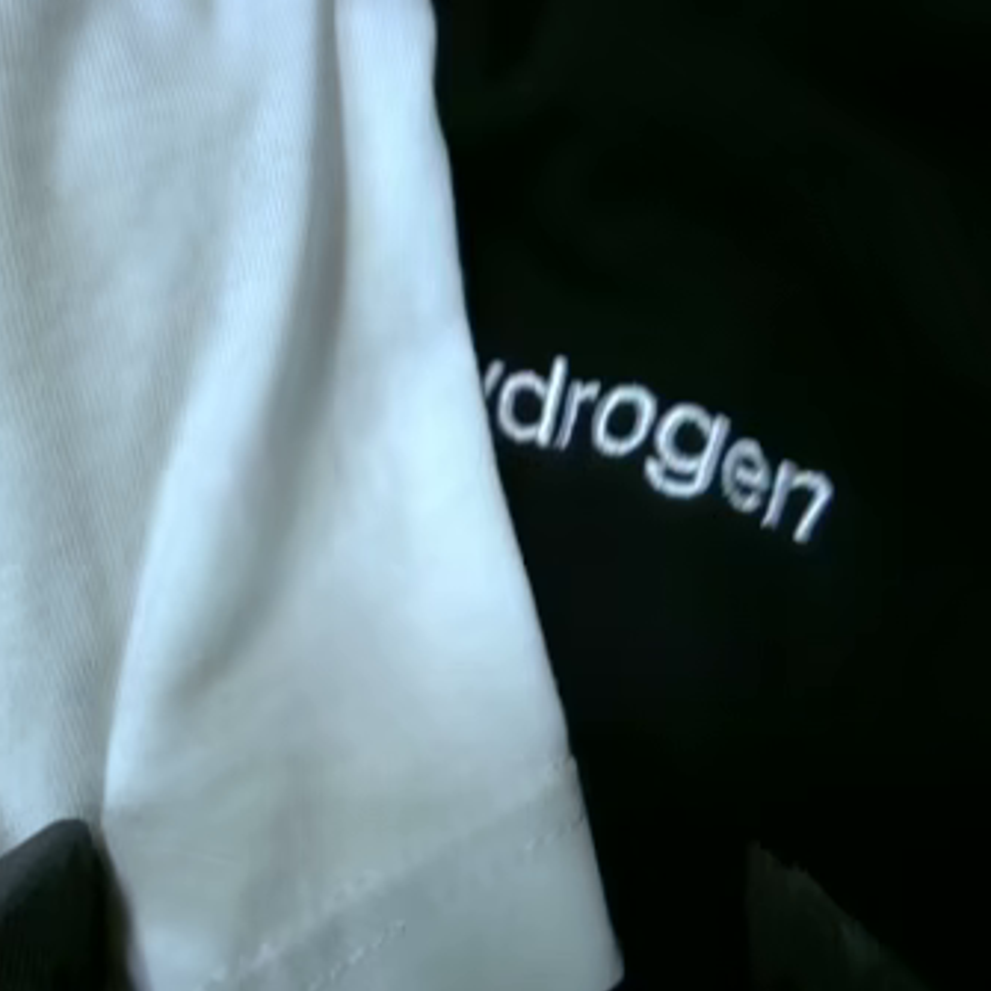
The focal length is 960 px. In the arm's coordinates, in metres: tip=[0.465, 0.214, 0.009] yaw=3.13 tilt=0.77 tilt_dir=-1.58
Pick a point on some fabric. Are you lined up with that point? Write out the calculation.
Fabric: pixel (918, 261)
Where the gripper would land if it went straight down: (421, 870)
Offset right in the picture ~ 0.062 m
Offset up in the picture ~ 0.073 m
Picture right, in the arm's axes = (cos(yaw), sin(yaw)) = (cos(3.13), sin(3.13)) = (-1.000, 0.012)
Picture up, in the arm's axes = (-sin(yaw), cos(yaw)) = (-0.012, -1.000)
Move = offset right * picture right + offset up * picture up = 0.062 * (-1.000, 0.012) + 0.073 * (-0.012, -1.000) = (-0.063, -0.072) m
New position = tip + move = (0.465, 0.214) + (-0.063, -0.072) = (0.402, 0.142) m
Distance to move = sqrt((-0.063)**2 + (-0.072)**2) = 0.096 m
Lined up (within 0.02 m)? 0.096 >= 0.02, so no
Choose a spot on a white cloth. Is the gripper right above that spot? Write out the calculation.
White cloth: pixel (25, 548)
Where the gripper would land if it went straight down: (421, 870)
Offset right in the picture ~ -0.043 m
Offset up in the picture ~ 0.032 m
Picture right, in the arm's axes = (cos(yaw), sin(yaw)) = (cos(3.13), sin(3.13)) = (-1.000, 0.012)
Picture up, in the arm's axes = (-sin(yaw), cos(yaw)) = (-0.012, -1.000)
Move = offset right * picture right + offset up * picture up = -0.043 * (-1.000, 0.012) + 0.032 * (-0.012, -1.000) = (0.043, -0.033) m
New position = tip + move = (0.465, 0.214) + (0.043, -0.033) = (0.508, 0.181) m
Distance to move = sqrt(0.043**2 + (-0.033)**2) = 0.054 m
Lined up (within 0.02 m)? 0.054 >= 0.02, so no
